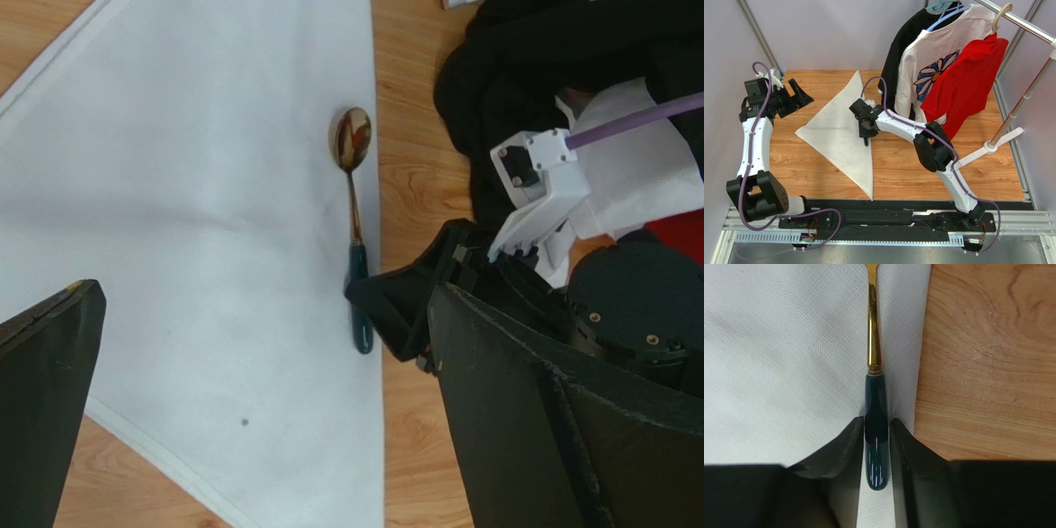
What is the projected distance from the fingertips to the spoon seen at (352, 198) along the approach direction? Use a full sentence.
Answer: To be level with the spoon seen at (352, 198), the gripper must still advance 223 mm.
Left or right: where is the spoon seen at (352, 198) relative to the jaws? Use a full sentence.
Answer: In the photo, the spoon seen at (352, 198) is found to the right of the gripper.
